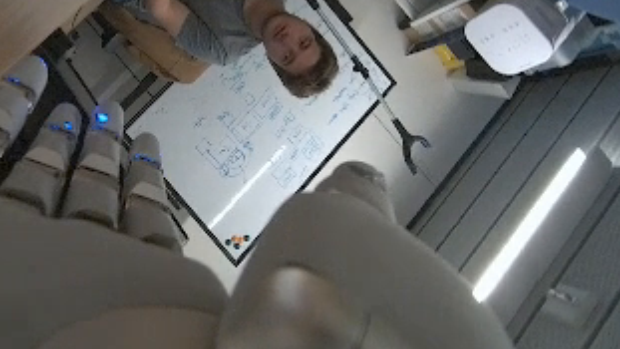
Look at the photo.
Question: Depth-wise, the spot at pixel column 274, row 110 or the spot at pixel column 419, row 38: which comes first?
Answer: spot at pixel column 274, row 110

Question: depth of the spot at pixel column 537, row 298
Give it in centimeters. Just the number.
Answer: 195

Question: If I'm looking through this camera, how far away is the spot at pixel column 429, row 38, in centimeters? Just the number.
Answer: 264

Question: If you stretched a string from the spot at pixel column 274, row 110 straight to the spot at pixel column 429, row 38, how long would it be, in centimeters? Just the number.
Answer: 103

Question: In terms of distance from the camera, does the spot at pixel column 493, row 190 exceed the spot at pixel column 218, row 6? Write 1 for yes and 0 for no.
Answer: 1

Question: Tell me the distance between the camera and the spot at pixel column 523, row 178. Give it in centimeters. Just the number.
Answer: 243

Question: How far apart, point to point, are the spot at pixel column 493, row 190 and the spot at pixel column 537, row 298, in centimeters? Just the number.
Answer: 65

